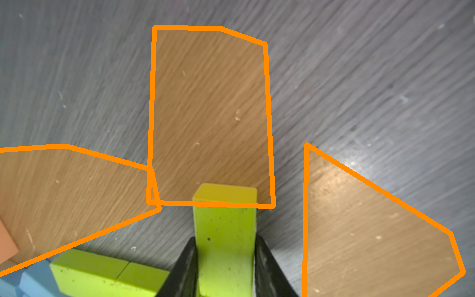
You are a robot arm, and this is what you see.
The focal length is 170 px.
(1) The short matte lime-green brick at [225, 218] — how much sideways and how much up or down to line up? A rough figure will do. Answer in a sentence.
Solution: Correction is 0 cm left and 3 cm up.
